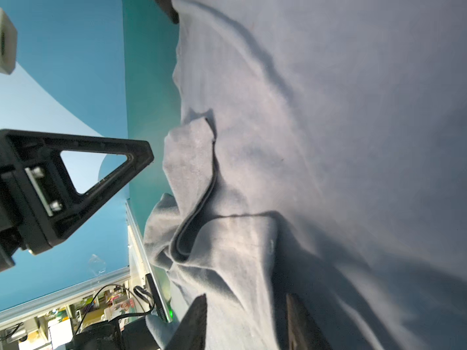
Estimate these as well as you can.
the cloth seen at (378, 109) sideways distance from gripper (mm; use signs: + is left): -48
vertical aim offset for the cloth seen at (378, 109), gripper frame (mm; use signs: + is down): -75
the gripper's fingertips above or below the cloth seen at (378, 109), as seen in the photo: below
